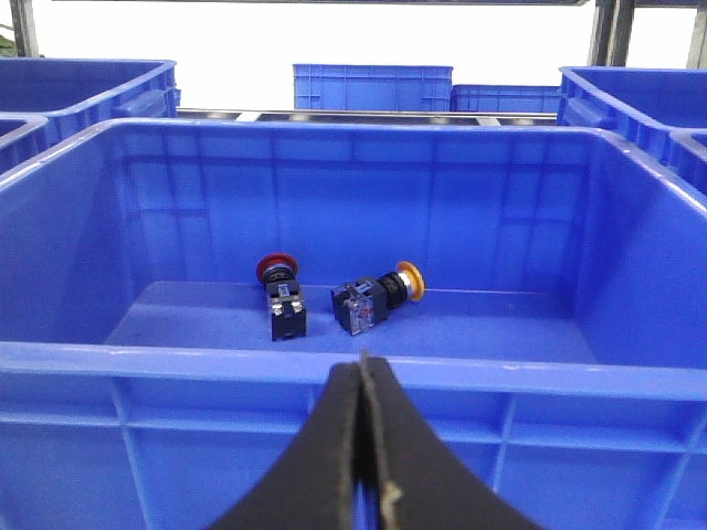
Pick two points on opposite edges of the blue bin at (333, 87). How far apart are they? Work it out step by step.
True size: about 42.1 cm
Edges: (295, 86), (450, 89)
Apparent size = sqrt((450 - 295)^2 + (89 - 86)^2) = 155 px
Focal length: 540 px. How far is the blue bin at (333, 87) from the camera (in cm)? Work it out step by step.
Depth = focal length * true size / apparent size = 540 * 42.1 / 155 = 146.7 cm
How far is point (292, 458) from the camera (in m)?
0.08
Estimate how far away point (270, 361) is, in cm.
18.8
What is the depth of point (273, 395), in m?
0.20
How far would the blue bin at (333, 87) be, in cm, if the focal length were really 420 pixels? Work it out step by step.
Depth = focal length * true size / apparent size = 420 * 42.1 / 155 = 114.1 cm
